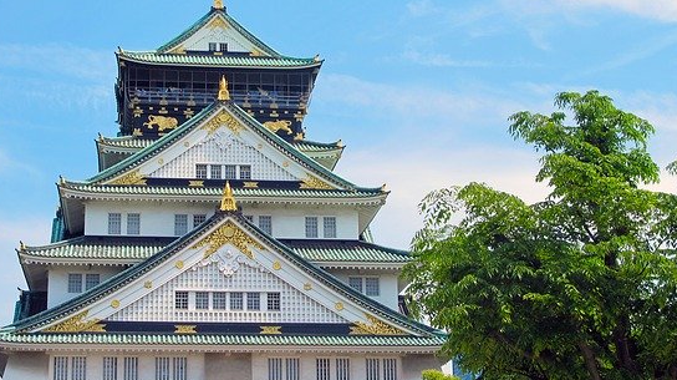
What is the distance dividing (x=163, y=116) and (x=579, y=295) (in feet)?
124

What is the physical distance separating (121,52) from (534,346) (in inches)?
1501

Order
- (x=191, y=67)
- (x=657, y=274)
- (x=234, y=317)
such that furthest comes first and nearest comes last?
(x=191, y=67), (x=234, y=317), (x=657, y=274)

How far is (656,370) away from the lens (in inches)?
971

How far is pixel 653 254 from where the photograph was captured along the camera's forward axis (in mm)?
23254

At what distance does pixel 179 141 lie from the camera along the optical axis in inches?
2029

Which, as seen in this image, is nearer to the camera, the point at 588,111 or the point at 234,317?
the point at 588,111

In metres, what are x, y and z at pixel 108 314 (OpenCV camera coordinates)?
(-9.33, 5.06, 44.07)

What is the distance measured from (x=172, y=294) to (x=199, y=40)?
20.4 m

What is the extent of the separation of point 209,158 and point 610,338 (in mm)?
30220

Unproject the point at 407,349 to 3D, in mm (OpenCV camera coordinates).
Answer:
(2855, 6586, 44994)

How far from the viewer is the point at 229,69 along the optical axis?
58754mm

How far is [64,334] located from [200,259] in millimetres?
6356

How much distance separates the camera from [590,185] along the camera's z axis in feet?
80.7

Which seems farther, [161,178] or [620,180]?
[161,178]

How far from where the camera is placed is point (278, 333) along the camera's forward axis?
148 feet

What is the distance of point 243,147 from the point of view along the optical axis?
172 feet

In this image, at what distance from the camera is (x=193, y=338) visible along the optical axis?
44.1m

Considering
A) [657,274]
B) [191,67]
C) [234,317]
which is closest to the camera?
[657,274]

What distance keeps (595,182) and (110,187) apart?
2965 cm

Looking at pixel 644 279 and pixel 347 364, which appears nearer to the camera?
pixel 644 279

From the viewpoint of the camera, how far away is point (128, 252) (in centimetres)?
4817

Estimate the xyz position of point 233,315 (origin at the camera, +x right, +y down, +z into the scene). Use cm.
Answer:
(-440, 526, 4545)
